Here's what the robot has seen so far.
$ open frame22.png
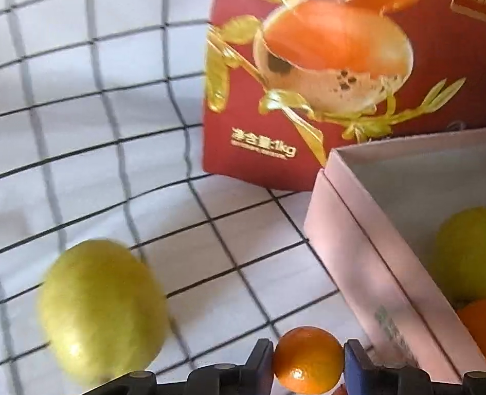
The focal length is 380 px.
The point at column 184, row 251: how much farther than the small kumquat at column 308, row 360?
10.0 centimeters
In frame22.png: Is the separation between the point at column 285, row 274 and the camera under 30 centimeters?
yep
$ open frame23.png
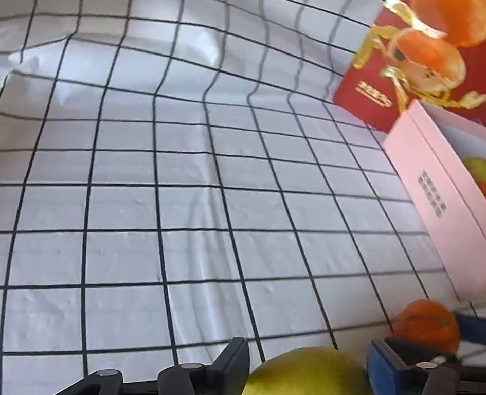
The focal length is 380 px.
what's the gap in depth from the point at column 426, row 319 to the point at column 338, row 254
7.0 centimeters
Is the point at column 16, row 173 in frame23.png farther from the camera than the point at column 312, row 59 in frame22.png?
yep
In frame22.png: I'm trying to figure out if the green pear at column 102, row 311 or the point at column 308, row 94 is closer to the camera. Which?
the green pear at column 102, row 311
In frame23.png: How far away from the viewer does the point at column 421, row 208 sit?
32.4 centimeters
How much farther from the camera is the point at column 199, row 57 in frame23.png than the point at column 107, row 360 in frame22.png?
19.5 centimeters
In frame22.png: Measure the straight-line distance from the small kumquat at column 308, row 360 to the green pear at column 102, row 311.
8.0 centimeters
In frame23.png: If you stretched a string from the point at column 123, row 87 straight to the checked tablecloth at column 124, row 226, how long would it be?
14.4 centimeters
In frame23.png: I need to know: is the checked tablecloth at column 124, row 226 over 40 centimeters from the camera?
nope
